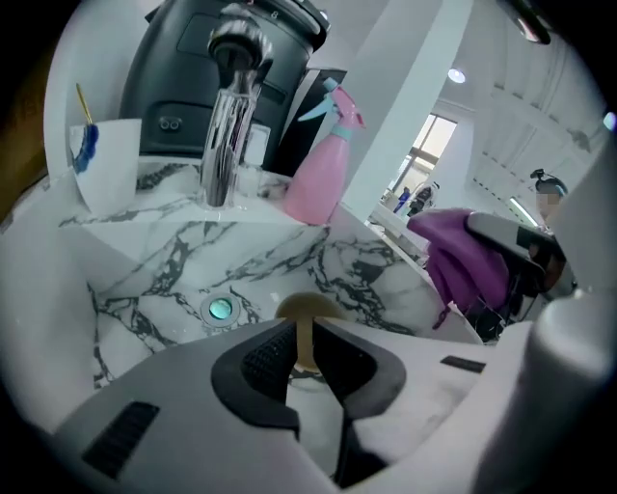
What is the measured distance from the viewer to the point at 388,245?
0.628 ft

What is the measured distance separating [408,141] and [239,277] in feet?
1.925

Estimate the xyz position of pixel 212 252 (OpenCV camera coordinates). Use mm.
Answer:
(-122, 8, 169)

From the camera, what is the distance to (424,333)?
15.4cm

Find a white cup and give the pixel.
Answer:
(100, 159)

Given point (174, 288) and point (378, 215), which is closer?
point (174, 288)

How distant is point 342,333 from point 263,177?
0.236m

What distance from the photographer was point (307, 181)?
0.652 feet

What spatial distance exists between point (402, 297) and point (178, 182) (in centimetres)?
34.7

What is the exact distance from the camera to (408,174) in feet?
14.219

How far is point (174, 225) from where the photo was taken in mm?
121

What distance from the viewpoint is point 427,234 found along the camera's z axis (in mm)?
139

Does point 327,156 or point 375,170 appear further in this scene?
point 375,170

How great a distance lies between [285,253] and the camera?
0.822 ft

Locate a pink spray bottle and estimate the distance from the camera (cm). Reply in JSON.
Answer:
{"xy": [328, 163], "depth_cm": 18.6}

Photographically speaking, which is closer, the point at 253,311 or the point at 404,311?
the point at 404,311

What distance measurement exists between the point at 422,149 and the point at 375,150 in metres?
6.181

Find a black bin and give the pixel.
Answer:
(192, 77)

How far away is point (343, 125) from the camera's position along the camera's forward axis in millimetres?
165

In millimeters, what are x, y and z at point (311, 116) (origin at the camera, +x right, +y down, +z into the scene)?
(6, -172, 155)
